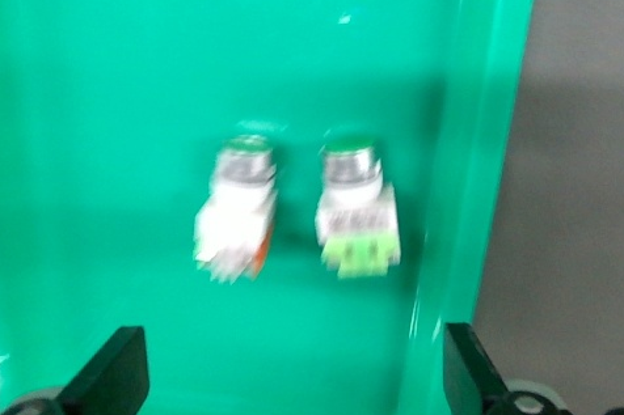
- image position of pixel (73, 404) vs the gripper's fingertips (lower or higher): lower
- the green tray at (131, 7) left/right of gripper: left
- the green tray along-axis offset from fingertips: 9.2 centimeters
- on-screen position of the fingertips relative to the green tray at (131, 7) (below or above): below
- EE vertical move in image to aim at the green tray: up
